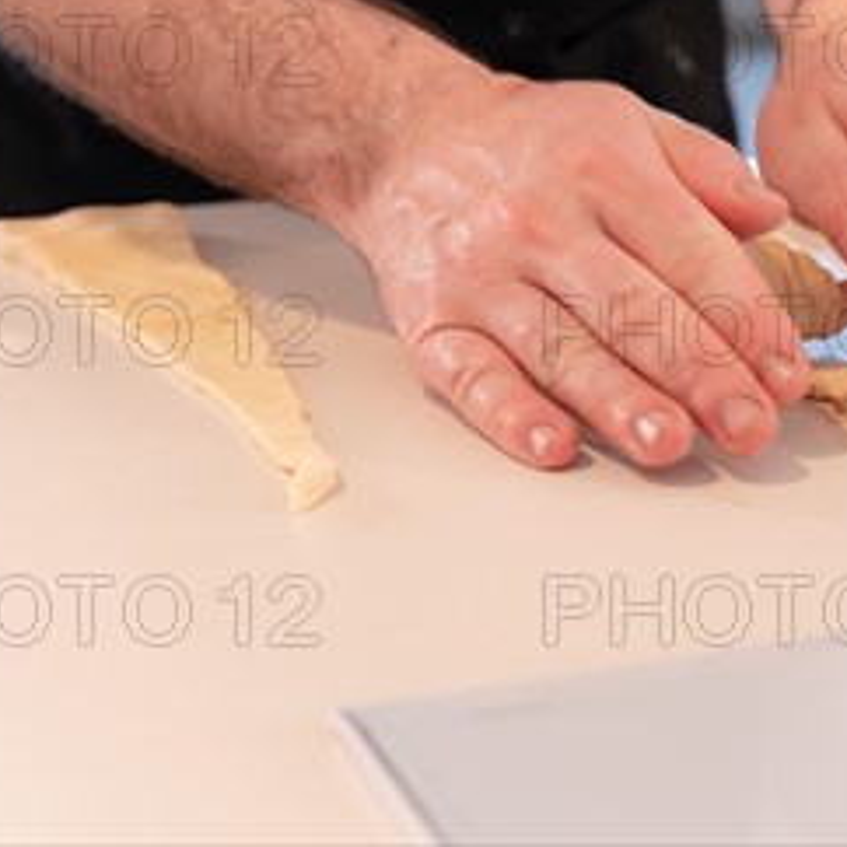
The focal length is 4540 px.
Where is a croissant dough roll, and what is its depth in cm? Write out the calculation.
Position in the image: (197, 316)
Opposite edges: (54, 215), (337, 474)
Span in the image = √((337 - 54)² + (474 - 215)²) = 384 px
Real span ≈ 16.0 cm
Distance = focal length · real span / span in the image = 4540 · 16.0 / 384 = 189.2 cm
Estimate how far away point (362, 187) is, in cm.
186.5
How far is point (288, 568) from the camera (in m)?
1.60
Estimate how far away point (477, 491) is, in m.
1.68
